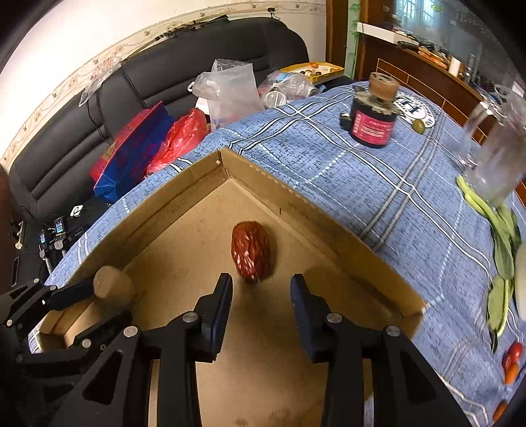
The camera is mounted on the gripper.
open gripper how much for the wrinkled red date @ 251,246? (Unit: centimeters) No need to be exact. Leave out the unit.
3

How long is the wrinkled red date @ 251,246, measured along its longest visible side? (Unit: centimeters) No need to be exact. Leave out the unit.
4

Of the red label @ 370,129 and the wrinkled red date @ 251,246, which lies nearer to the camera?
wrinkled red date

